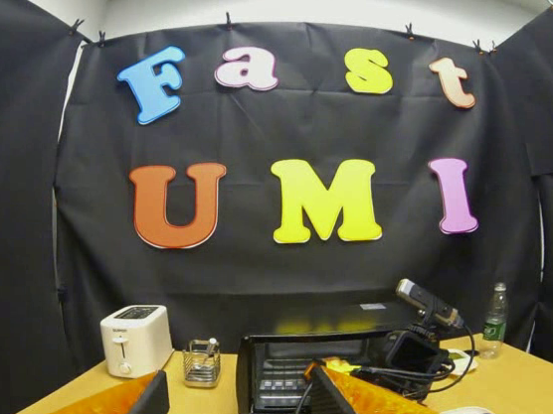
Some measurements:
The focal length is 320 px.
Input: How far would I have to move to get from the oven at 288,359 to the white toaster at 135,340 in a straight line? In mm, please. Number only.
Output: 325
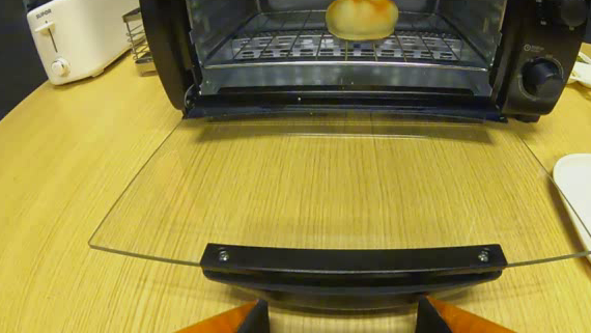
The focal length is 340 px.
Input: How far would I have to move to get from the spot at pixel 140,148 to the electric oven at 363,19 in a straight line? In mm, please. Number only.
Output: 236
